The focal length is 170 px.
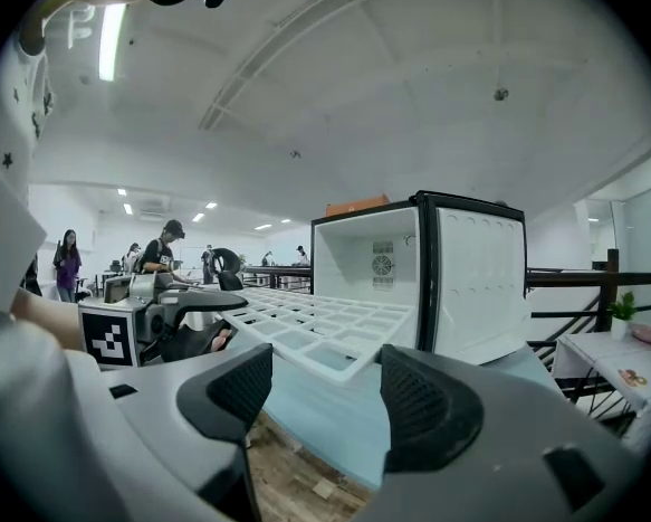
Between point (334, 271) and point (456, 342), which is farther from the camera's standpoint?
point (334, 271)

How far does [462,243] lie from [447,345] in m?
0.25

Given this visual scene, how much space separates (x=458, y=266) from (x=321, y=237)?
18.31 inches

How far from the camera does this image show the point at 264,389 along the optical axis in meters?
0.08

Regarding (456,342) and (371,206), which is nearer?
(456,342)

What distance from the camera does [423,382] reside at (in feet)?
0.17

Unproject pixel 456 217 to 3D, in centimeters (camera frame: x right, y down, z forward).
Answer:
(31.9, -10.6, 34.7)

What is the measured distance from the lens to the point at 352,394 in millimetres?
343

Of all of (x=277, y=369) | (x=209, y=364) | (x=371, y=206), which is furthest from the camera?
(x=371, y=206)

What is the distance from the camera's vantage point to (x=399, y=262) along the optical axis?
61.5 centimetres

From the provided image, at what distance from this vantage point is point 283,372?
43.2 cm

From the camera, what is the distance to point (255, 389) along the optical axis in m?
0.07

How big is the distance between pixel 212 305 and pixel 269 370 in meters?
0.13

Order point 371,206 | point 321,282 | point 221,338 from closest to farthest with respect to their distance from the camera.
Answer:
point 221,338 → point 371,206 → point 321,282

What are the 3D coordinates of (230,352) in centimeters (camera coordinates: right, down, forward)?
(-4.9, 4.7, 7.4)

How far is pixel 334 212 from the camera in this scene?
624mm

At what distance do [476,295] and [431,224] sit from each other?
0.701 feet

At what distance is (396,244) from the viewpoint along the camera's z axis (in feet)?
2.04

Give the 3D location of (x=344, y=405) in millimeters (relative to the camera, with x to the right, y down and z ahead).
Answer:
(44, 324, 311)

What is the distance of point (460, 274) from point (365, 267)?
0.40m

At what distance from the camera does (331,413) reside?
29.0cm

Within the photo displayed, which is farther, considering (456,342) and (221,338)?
(456,342)

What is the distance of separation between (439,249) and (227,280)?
0.97 m
